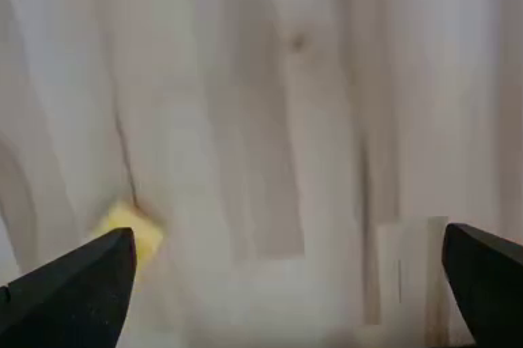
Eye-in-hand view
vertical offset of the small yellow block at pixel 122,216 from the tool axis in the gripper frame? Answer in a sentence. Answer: Move the gripper 0.057 m down.
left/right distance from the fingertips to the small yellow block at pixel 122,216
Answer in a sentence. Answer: It's 0.089 m left.
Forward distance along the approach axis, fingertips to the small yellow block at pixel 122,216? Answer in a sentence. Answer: It's 0.136 m.
